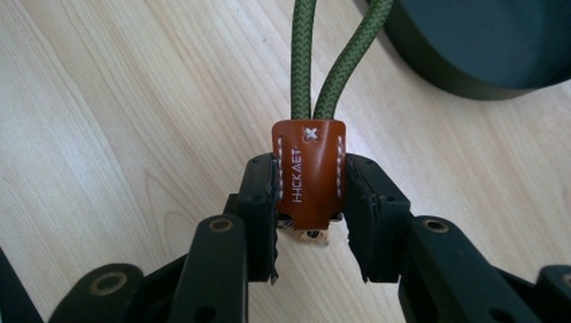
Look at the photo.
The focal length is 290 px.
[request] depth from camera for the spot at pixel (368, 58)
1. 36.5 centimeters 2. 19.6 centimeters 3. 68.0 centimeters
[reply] 2. 19.6 centimeters
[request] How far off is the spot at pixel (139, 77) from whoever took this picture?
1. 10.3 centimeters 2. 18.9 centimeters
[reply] 2. 18.9 centimeters
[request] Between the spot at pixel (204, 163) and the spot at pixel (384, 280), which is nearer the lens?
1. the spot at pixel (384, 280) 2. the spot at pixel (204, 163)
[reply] 1. the spot at pixel (384, 280)
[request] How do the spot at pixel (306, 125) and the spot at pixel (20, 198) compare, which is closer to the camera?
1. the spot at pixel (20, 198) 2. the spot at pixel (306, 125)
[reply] 2. the spot at pixel (306, 125)
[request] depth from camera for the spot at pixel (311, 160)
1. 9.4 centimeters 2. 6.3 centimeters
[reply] 1. 9.4 centimeters
